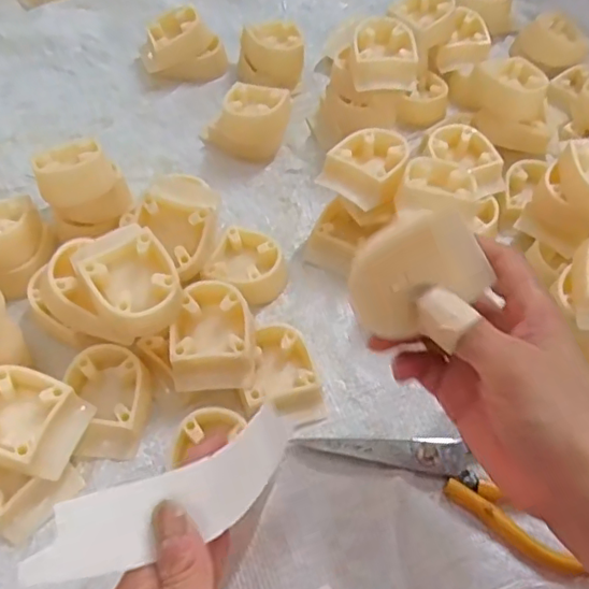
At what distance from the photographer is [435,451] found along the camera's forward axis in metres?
0.342

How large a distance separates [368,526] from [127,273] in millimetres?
189

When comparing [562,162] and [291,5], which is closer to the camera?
[562,162]

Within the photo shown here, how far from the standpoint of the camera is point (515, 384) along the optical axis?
24.4 cm

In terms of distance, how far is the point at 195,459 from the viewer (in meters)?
0.263

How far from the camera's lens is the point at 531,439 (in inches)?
9.71

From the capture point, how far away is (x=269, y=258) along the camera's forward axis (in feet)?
1.340

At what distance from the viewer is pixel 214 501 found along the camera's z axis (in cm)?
26.1

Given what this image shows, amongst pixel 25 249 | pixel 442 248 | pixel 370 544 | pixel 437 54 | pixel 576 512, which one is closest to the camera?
pixel 576 512

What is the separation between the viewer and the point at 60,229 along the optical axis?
1.407 ft

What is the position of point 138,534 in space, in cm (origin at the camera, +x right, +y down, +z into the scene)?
(-6.1, 9.3, 23.7)

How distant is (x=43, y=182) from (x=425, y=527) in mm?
312

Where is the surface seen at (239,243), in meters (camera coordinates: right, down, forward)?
(-0.038, -0.035, 0.419)

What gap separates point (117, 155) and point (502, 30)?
1.260 feet

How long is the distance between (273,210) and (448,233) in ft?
0.642

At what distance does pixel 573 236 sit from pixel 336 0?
357 mm

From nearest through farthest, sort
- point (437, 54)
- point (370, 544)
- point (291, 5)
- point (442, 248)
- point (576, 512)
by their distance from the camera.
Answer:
point (576, 512), point (442, 248), point (370, 544), point (437, 54), point (291, 5)

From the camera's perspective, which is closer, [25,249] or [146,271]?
[146,271]

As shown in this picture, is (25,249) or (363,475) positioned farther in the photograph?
(25,249)

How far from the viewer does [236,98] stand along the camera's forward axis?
18.82 inches

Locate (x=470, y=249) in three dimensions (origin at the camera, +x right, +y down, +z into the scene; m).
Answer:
(0.080, -0.020, 0.280)

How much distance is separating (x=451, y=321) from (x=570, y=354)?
5.1 cm

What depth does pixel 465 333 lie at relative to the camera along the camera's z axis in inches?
10.19
